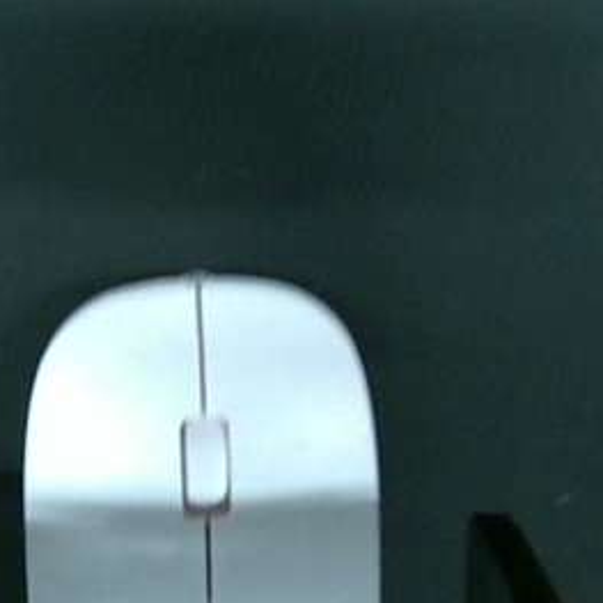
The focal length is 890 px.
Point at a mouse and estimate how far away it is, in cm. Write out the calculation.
Pixel: (202, 448)
Opposite edges: (26, 520), (379, 520)
Apparent size = 379 - 26 = 353 px
Physical size ≈ 5.8 cm
Distance = focal length * physical size / apparent size = 890 * 5.8 / 353 = 14.6 cm
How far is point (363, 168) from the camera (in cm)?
15.5
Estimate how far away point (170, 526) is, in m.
0.14
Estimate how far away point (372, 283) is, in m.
0.16
